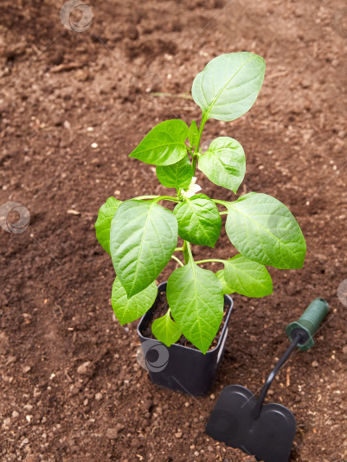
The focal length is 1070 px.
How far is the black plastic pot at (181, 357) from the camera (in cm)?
115.6
